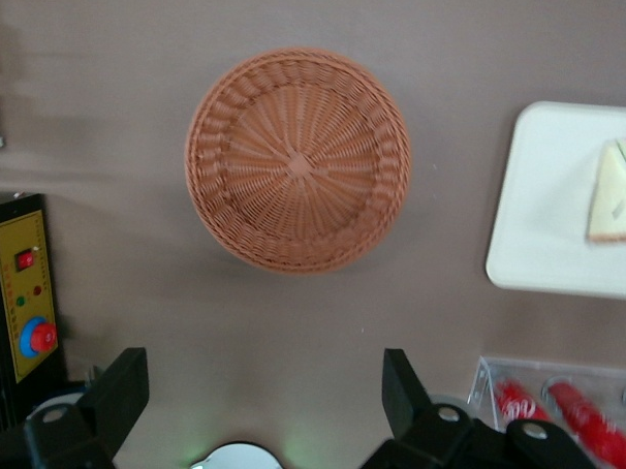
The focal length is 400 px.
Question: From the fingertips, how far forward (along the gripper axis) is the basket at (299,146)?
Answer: About 418 mm, forward only.

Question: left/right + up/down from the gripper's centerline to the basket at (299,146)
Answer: Approximately 16 mm right and 97 mm up.

